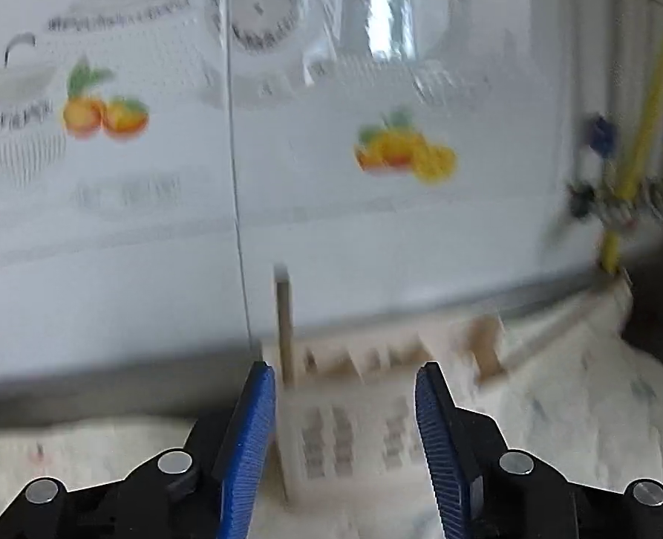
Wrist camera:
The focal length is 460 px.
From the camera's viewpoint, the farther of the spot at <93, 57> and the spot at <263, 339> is the spot at <263, 339>.
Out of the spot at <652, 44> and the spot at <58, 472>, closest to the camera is the spot at <58, 472>.
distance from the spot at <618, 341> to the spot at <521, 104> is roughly 0.371 metres
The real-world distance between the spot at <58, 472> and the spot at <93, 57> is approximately 0.345 metres.
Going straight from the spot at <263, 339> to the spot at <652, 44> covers 0.583 metres.
